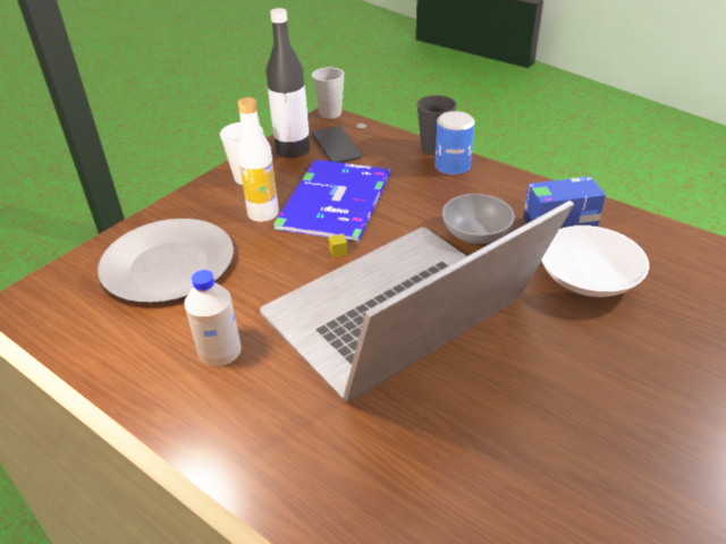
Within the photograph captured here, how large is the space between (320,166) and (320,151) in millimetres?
79

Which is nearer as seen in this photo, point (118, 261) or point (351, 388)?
point (351, 388)

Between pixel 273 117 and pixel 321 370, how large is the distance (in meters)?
0.652

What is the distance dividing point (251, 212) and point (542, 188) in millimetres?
539

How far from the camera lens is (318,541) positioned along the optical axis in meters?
0.783

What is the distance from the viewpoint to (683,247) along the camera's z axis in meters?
1.183

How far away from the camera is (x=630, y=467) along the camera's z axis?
84.7 cm

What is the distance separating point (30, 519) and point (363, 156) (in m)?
1.241

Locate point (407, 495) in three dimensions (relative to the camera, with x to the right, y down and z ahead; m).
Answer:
(0.055, 0.275, 0.825)

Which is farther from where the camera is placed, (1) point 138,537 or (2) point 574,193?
(2) point 574,193

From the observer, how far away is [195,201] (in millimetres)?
1337

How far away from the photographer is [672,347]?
3.288 ft

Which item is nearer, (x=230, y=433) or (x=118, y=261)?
(x=230, y=433)

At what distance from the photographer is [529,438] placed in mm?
885

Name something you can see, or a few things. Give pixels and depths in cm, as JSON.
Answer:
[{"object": "book", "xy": [334, 200], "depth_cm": 131.0}, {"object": "box", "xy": [560, 194], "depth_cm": 118.7}, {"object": "block", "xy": [337, 245], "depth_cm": 117.4}, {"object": "bottle", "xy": [212, 321], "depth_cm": 94.0}]

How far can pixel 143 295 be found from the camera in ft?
3.619

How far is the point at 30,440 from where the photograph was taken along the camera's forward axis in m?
0.952

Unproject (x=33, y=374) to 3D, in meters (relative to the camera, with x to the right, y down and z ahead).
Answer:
(-0.365, 0.114, 0.744)
